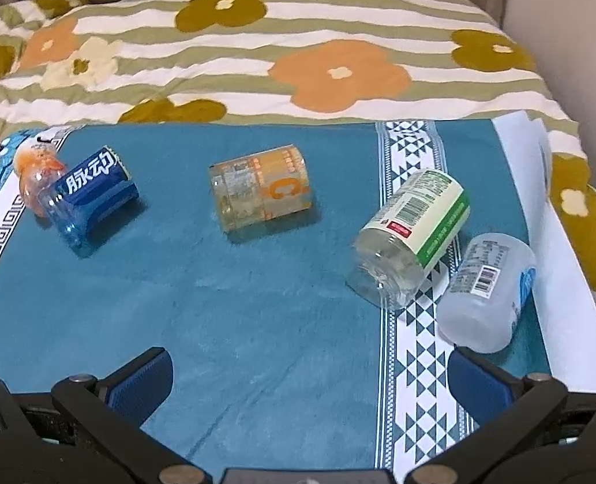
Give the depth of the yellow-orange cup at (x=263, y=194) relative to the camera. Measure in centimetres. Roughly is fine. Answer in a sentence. The distance from the camera to the yellow-orange cup at (x=263, y=194) is 35 cm.
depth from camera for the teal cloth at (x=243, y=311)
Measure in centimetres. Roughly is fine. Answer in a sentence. The distance from the camera to the teal cloth at (x=243, y=311) is 34 cm.
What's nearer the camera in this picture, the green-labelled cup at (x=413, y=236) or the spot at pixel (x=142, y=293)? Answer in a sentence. Weighing the green-labelled cup at (x=413, y=236) against the spot at pixel (x=142, y=293) for camera distance, the nearer is the green-labelled cup at (x=413, y=236).
